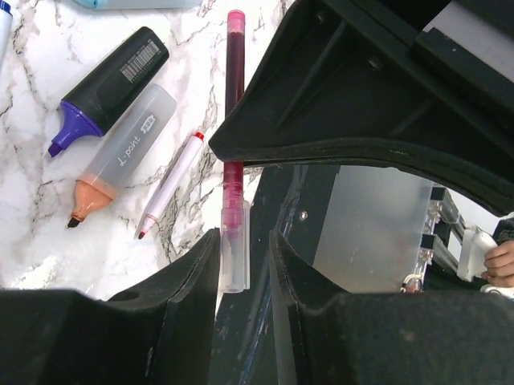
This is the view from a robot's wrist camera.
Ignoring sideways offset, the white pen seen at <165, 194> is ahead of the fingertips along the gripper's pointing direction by 6.1 centimeters.
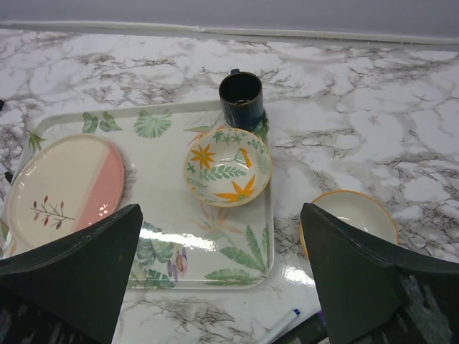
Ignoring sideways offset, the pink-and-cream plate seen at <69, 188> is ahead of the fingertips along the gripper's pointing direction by 20.2 centimeters.
